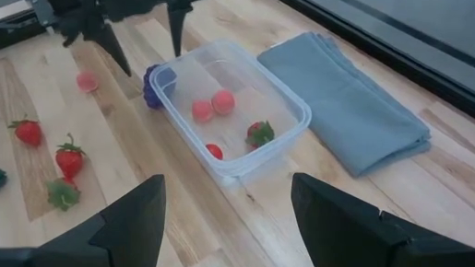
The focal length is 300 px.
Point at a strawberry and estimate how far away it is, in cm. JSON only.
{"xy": [257, 133], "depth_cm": 36.2}
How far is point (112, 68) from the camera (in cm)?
51.4
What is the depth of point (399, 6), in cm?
215.8
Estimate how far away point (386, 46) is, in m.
0.455
